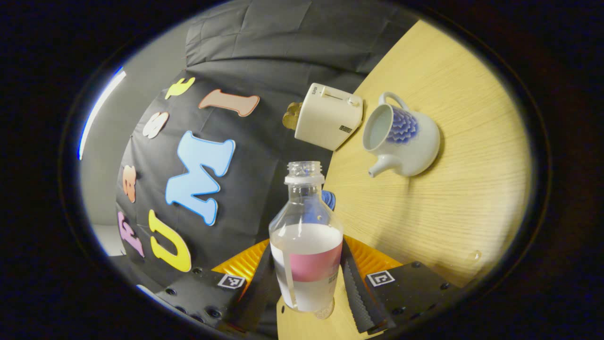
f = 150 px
Question: Given 50mm, is the bottle located at (306,257) nearer the camera than that? Answer yes or no.
Answer: no

Question: Estimate the camera's range to the point at (200,151).
Answer: about 528mm

Question: Is the point at (342,134) or is the point at (242,78) the farther one from the camera?
Answer: the point at (242,78)

